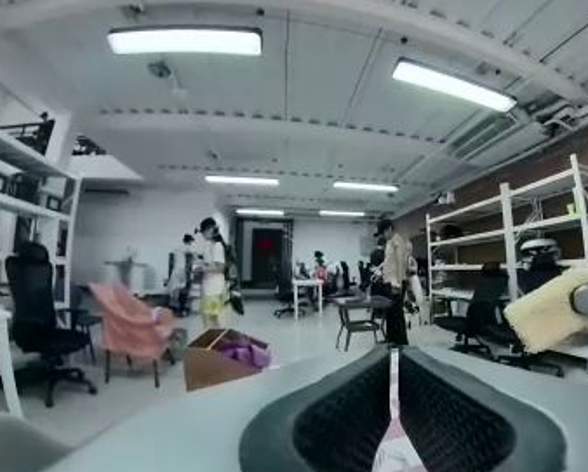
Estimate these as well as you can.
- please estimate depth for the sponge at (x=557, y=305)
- Roughly 0.5 ft.
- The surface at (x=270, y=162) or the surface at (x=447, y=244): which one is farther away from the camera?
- The surface at (x=270, y=162).
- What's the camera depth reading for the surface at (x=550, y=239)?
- Roughly 6.9 ft.
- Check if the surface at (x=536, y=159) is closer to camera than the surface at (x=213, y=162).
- Yes.
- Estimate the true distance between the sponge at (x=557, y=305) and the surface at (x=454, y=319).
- Roughly 9.1 ft.
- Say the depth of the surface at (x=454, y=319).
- Roughly 7.7 ft.
